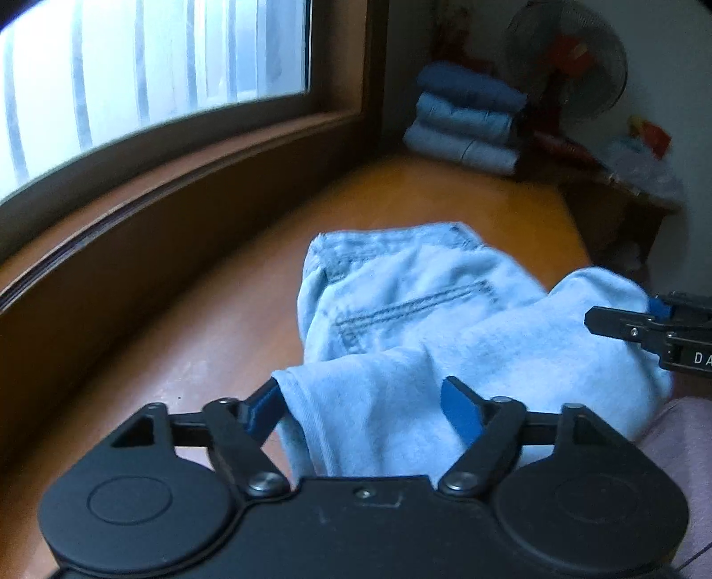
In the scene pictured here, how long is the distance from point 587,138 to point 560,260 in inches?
33.33

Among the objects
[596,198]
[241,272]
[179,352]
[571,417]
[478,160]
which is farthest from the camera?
[596,198]

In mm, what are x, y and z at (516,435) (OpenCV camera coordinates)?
(39, 34, 74)

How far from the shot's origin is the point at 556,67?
2.368 ft

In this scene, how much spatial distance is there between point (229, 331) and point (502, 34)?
125.8 centimetres

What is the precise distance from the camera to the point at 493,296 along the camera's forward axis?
275mm

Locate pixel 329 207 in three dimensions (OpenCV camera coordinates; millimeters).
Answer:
(-49, -132, 442)

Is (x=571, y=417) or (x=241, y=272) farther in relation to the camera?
(x=241, y=272)

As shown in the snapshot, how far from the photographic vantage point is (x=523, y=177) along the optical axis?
2.141 feet

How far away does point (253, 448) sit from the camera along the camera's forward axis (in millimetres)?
69

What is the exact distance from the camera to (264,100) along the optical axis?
46.1 centimetres

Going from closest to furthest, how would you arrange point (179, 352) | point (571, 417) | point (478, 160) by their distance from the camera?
point (571, 417)
point (179, 352)
point (478, 160)

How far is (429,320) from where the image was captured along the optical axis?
254mm

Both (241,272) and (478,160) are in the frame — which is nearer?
(241,272)

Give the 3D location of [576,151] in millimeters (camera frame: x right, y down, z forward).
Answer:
(663, -475, 801)

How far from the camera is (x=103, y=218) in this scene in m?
0.200

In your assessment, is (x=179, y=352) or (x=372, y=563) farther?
(x=179, y=352)

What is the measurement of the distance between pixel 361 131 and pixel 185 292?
506 mm

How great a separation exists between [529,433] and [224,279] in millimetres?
292

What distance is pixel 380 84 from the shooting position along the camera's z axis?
0.624 m

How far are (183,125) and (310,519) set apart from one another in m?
0.448

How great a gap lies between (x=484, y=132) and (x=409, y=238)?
0.414 meters

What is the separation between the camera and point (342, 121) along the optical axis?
0.544m
